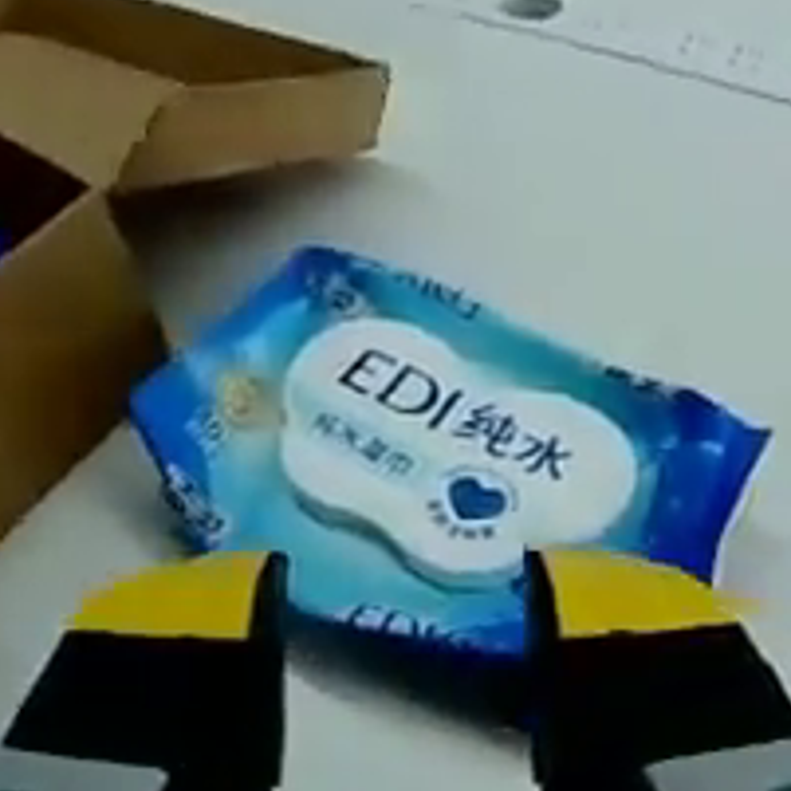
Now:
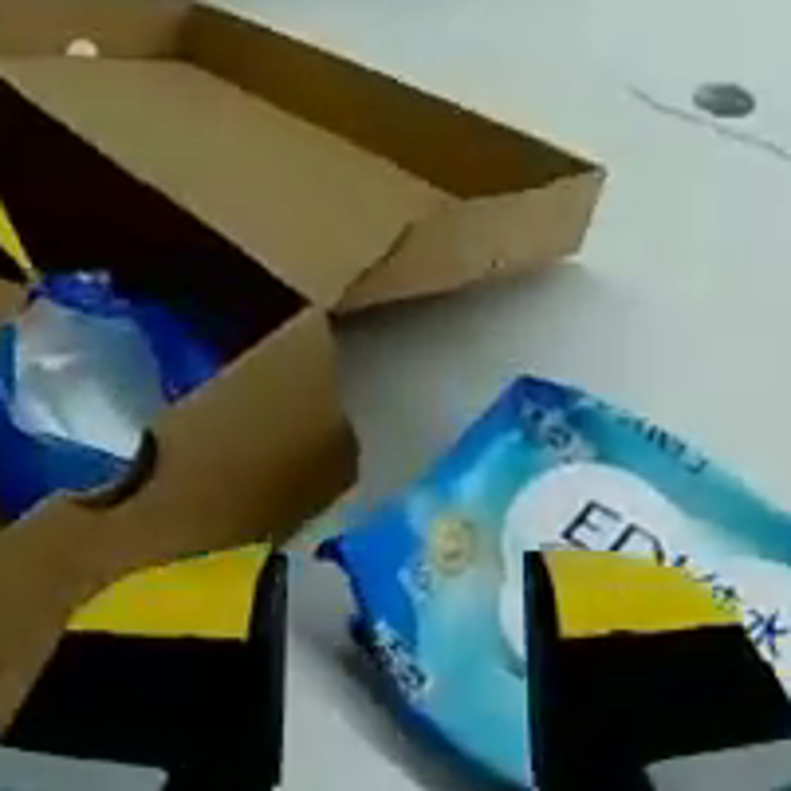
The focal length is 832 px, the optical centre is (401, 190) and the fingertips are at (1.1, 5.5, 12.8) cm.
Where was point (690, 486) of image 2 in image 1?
[465, 330]
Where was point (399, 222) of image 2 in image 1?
[152, 107]
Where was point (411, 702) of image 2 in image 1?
[209, 544]
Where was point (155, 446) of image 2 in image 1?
out of view
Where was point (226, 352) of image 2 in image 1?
[20, 238]
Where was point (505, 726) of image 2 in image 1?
[294, 558]
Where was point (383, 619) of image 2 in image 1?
[174, 464]
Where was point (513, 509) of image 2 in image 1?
[296, 364]
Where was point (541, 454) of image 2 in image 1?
[325, 316]
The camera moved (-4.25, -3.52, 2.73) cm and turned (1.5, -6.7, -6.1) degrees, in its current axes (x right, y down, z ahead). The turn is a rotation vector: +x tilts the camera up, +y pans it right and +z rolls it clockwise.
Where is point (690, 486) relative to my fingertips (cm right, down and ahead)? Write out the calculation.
Same point in image 1: (465, 330)
Lens distortion: too large to triangulate
Depth by eye ≈ 23.3 cm
Right of the camera ≈ 8.9 cm
Down from the camera ≈ 9.1 cm
Offset = (right, down, depth) − fingertips = (8.9, 9.1, 23.3) − (1.1, 5.5, 12.8) = (7.8, 3.6, 10.5) cm
Between the fingers? no
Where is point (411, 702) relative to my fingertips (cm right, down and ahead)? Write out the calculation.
Same point in image 1: (209, 544)
Lens distortion: too large to triangulate
Depth by eye ≈ 19.0 cm
Right of the camera ≈ 0.3 cm
Down from the camera ≈ 13.6 cm
Offset = (right, down, depth) − fingertips = (0.3, 13.6, 19.0) − (1.1, 5.5, 12.8) = (-0.8, 8.1, 6.2) cm
Between the fingers? no
